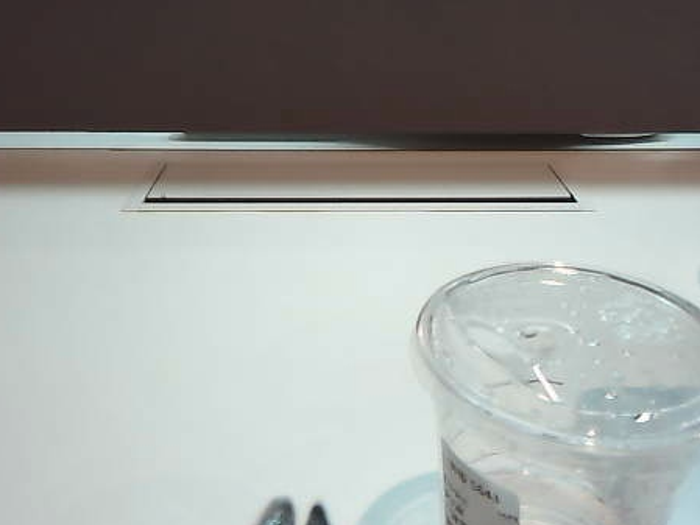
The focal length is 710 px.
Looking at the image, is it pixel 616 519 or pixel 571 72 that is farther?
pixel 571 72

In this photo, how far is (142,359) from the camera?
0.418m

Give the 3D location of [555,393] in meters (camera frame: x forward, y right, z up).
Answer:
(0.186, 0.054, -0.035)

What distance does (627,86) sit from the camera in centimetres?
70.0

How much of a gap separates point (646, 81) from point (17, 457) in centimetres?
63.5

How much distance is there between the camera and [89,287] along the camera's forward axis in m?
0.491

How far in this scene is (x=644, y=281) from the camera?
49.9 centimetres

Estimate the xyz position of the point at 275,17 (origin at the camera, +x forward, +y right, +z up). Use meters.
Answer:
(0.658, -0.070, 0.228)

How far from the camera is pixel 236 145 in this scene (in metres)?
0.739

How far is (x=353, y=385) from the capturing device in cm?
39.6

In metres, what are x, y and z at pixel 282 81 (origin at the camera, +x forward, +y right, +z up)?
(0.691, -0.065, 0.177)

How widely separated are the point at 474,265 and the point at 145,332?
0.236 meters

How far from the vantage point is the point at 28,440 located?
0.359 meters

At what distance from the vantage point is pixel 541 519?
0.198 metres

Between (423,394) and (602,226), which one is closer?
(423,394)

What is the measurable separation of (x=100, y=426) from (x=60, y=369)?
0.198 ft

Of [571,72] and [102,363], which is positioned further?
[571,72]

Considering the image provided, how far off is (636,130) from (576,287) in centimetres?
56.6

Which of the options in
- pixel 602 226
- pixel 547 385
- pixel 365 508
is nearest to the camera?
pixel 547 385

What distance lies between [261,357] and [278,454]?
0.082m

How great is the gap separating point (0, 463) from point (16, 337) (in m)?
0.112

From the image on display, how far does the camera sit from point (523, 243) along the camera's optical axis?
1.815ft

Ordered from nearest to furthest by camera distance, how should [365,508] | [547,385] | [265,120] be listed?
[547,385] < [365,508] < [265,120]
